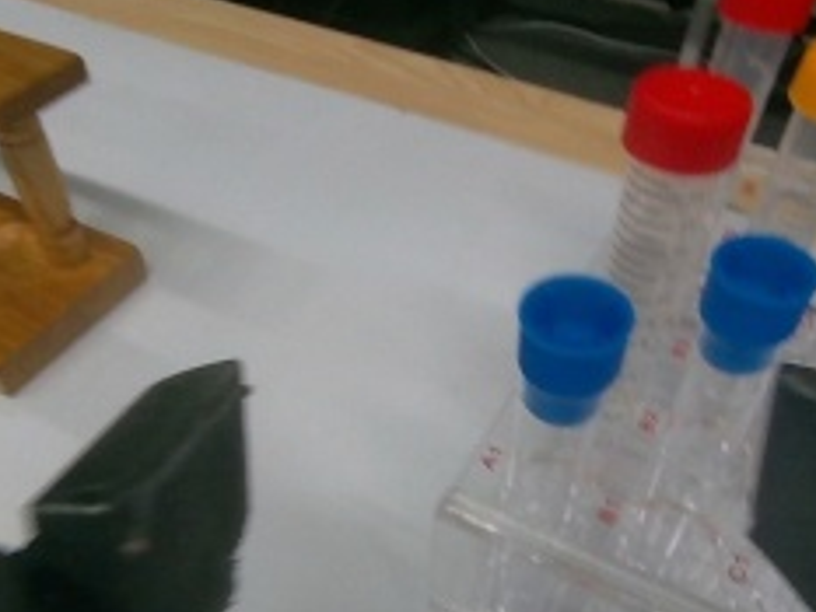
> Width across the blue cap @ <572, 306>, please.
0.5 inches or so.
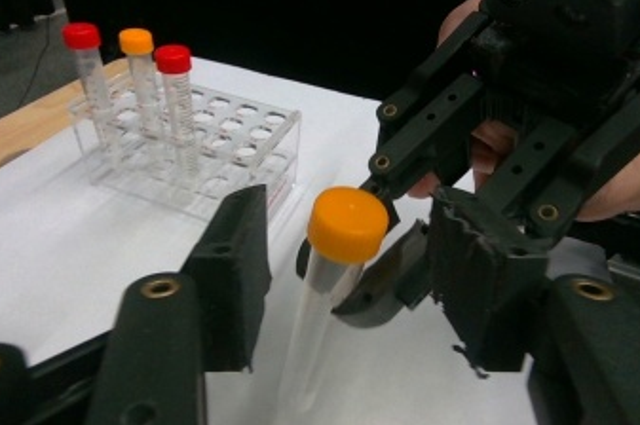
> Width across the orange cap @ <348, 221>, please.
0.8 inches or so.
